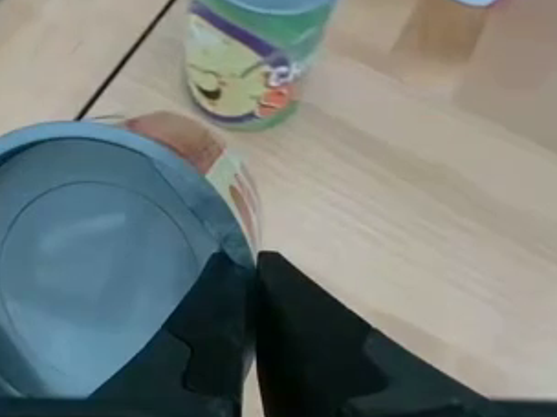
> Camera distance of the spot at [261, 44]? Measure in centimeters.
Estimated at 23.8 centimeters.
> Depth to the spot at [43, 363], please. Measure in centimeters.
Approximately 11.8 centimeters.
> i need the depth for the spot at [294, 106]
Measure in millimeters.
It's roughly 301 millimeters from the lens.
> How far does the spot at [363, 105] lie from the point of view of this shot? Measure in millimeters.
Roughly 320 millimeters.
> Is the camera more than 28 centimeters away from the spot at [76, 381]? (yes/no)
No
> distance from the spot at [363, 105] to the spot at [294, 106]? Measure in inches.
Somewhere around 1.6 inches.
